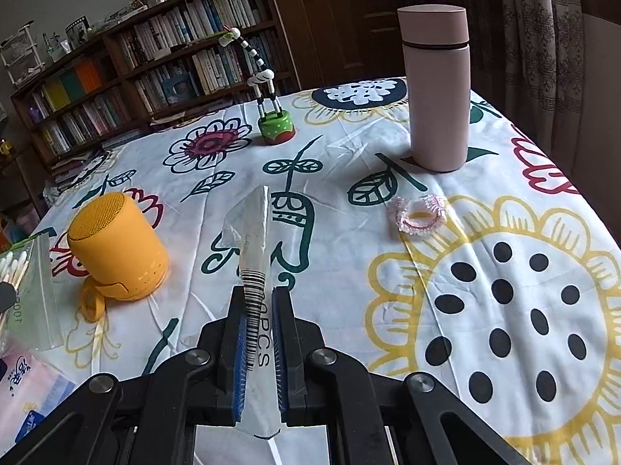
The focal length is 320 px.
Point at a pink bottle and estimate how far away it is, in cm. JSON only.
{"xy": [433, 31], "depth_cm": 19.5}
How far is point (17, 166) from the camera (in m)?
1.455
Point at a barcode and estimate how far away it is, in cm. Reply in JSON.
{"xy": [254, 281], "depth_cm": 11.4}
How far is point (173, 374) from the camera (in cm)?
6.9
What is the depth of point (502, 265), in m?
0.180
